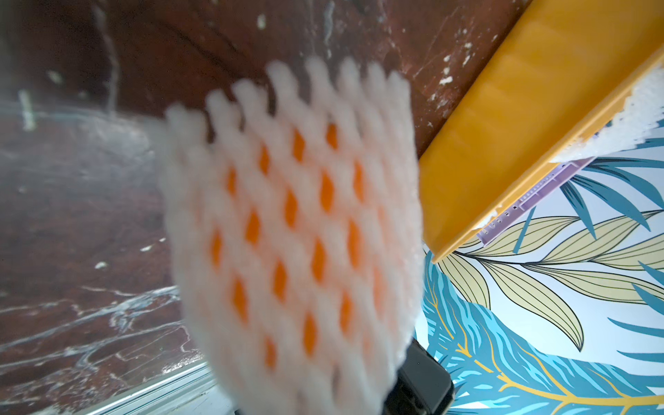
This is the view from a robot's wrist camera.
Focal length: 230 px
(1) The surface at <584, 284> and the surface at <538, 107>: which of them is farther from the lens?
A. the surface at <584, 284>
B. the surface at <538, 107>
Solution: A. the surface at <584, 284>
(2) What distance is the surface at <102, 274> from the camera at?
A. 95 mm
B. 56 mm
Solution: A. 95 mm
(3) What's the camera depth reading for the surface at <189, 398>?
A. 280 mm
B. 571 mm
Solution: A. 280 mm
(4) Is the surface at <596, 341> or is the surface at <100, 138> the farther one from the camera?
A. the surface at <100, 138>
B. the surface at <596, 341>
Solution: B. the surface at <596, 341>
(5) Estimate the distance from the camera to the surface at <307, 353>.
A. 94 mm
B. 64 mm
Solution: B. 64 mm
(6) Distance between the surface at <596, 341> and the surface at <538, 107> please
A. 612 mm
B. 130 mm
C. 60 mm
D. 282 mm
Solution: A. 612 mm
